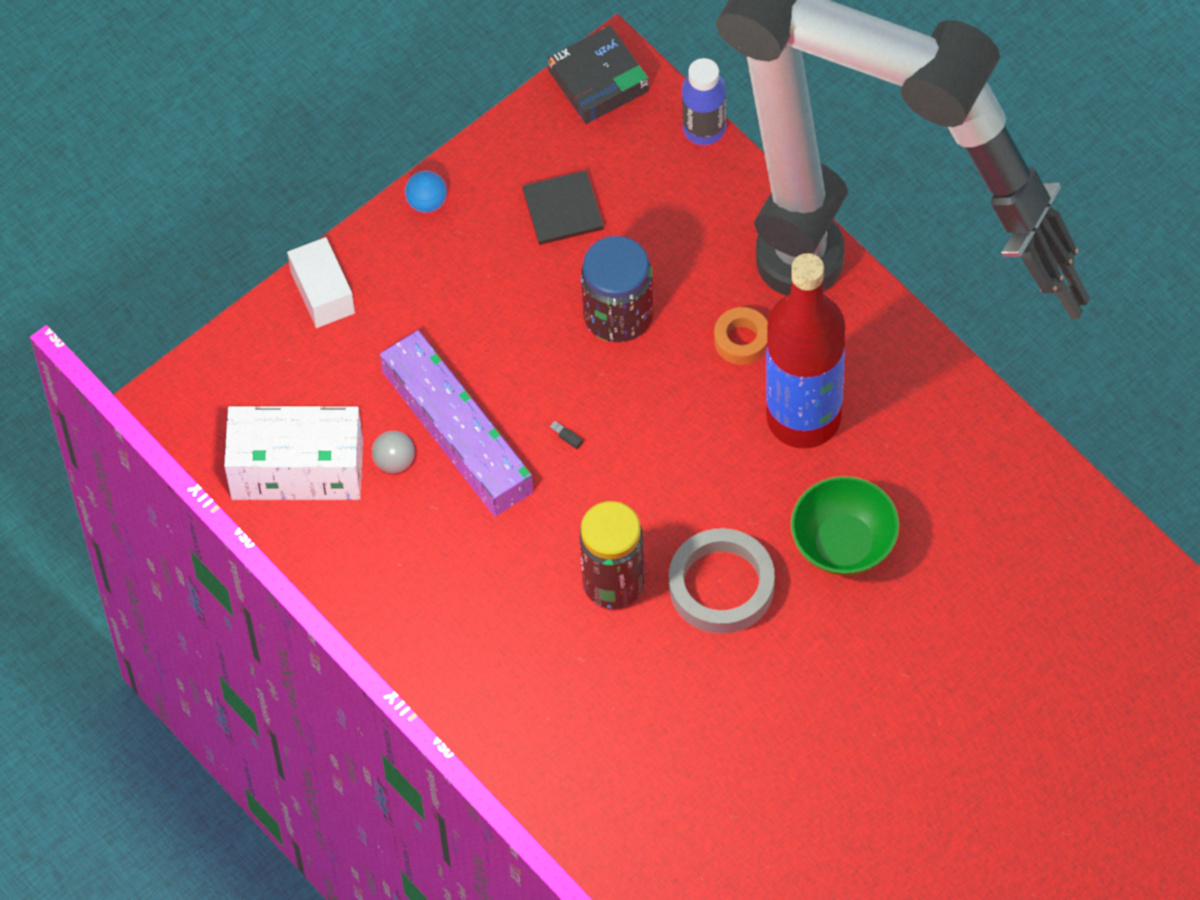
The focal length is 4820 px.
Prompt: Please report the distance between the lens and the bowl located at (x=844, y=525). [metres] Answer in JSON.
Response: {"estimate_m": 4.79}

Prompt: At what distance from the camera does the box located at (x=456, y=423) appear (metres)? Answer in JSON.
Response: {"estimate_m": 4.81}

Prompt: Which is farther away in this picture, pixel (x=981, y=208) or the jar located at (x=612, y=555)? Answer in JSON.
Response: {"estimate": "pixel (x=981, y=208)"}

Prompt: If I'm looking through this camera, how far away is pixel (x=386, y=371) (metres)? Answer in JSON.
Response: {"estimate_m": 4.87}

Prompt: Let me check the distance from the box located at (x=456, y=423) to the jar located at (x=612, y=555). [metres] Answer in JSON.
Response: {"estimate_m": 0.26}

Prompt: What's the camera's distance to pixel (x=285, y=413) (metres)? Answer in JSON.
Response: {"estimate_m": 4.78}

